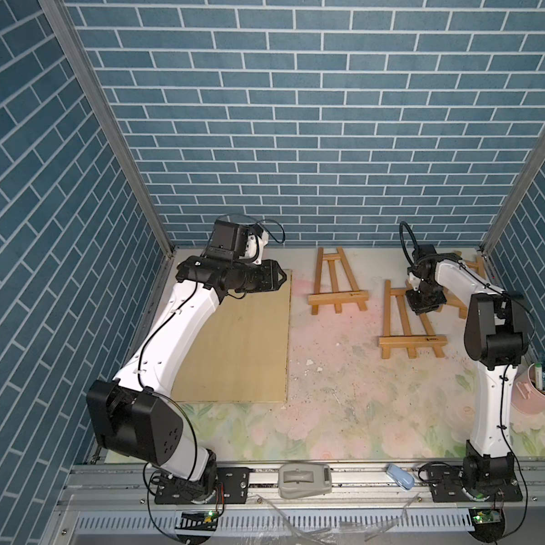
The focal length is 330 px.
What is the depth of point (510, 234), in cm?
114.4
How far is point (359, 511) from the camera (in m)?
0.726
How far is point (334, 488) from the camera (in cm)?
76.1
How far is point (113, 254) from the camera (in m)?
0.933
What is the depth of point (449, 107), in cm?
88.5
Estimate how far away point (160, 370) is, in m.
0.442
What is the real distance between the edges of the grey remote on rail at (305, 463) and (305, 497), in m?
0.076
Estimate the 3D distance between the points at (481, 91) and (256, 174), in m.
0.654
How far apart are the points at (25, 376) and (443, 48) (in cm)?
112.7
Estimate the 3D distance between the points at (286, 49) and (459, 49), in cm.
40.3
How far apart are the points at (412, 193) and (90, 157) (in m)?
0.920
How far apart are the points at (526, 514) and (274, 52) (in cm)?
114.4
